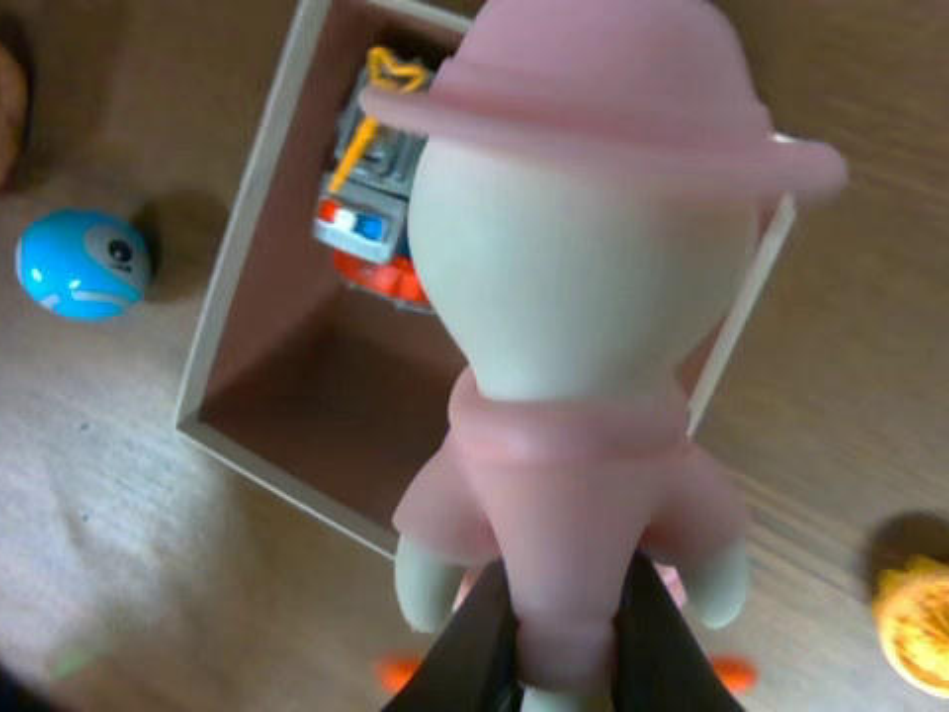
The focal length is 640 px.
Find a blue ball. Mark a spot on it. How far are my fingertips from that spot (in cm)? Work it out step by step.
Where the fingertips would meet: pixel (548, 589), depth ≈ 9.5 cm
Blue ball: pixel (84, 260), depth ≈ 32.5 cm
Ahead = object depth − fingertip depth = 32.5 − 9.5 = 23.0 cm
Right of the fingertips ≈ -23.8 cm
Down from the fingertips ≈ -8.3 cm
Straight-line distance = √(ahead² + right² + down²) = √(23.0² + (-23.8)² + (-8.3)²) = 34.1 cm
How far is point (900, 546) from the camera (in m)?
0.283
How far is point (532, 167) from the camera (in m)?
0.071
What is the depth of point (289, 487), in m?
0.259
